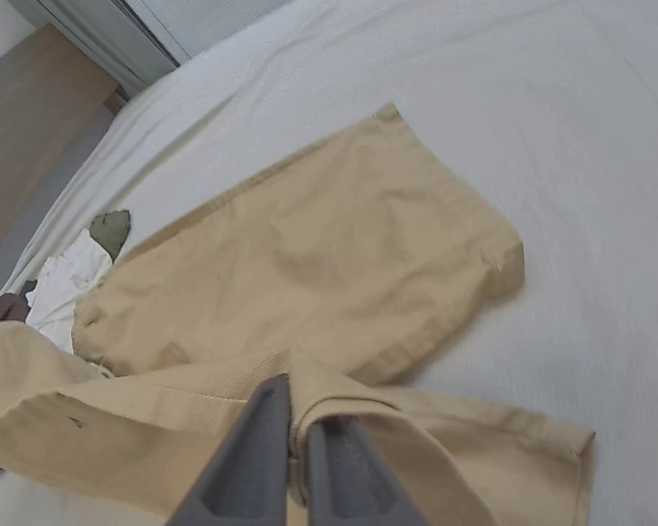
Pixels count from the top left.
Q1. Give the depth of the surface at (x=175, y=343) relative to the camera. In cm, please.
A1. The depth is 27.6 cm.

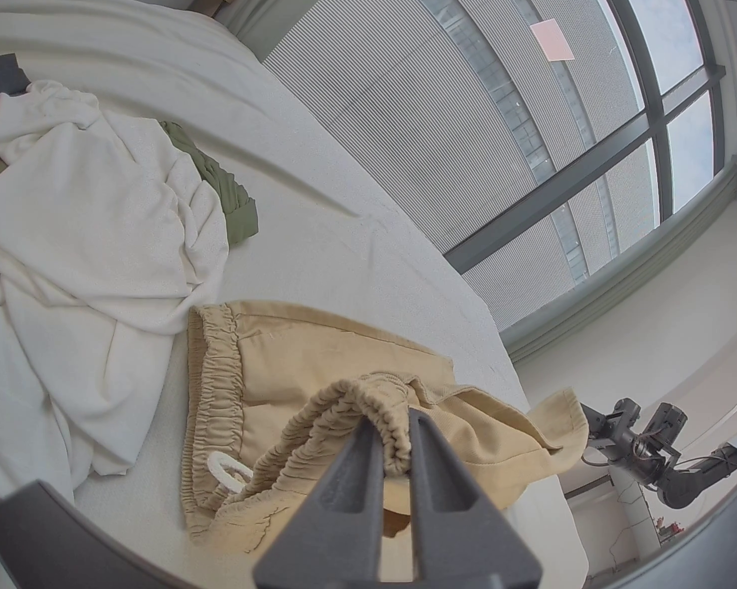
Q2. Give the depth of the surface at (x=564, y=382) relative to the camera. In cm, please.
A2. The depth is 152.7 cm.

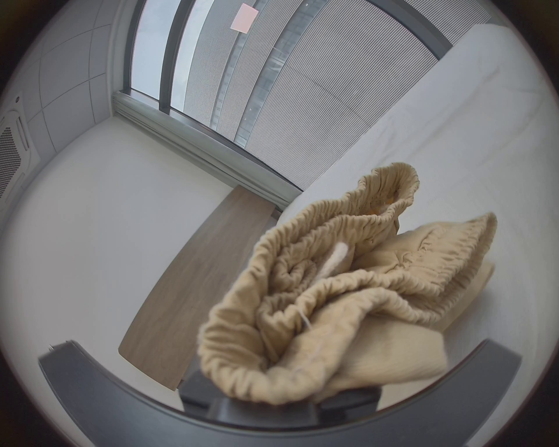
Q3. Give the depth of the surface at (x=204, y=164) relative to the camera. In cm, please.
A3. The depth is 118.2 cm.

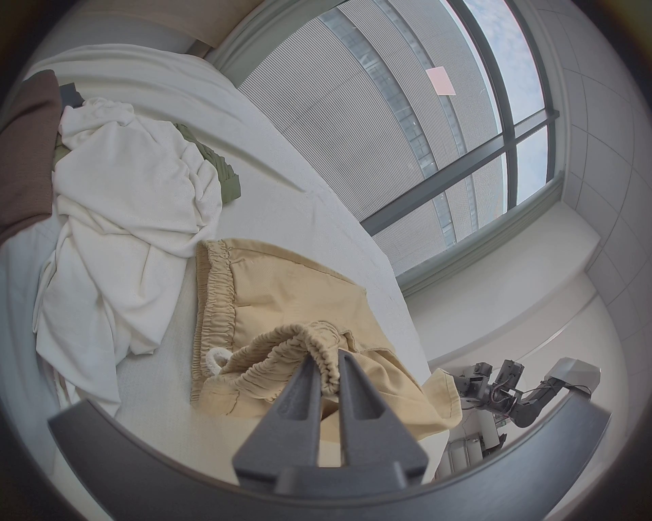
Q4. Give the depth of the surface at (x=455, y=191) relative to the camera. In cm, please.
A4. The depth is 121.6 cm.

